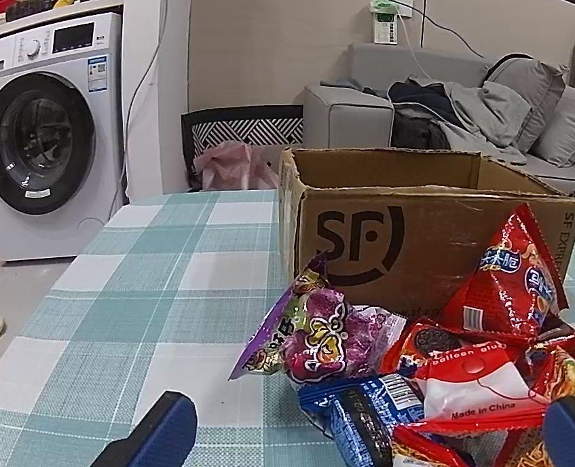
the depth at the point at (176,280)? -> 0.45 m.
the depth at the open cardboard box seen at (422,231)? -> 0.31 m.
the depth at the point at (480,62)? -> 1.92 m.
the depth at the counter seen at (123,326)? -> 0.37 m.
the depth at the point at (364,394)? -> 0.24 m.
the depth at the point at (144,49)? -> 1.48 m.
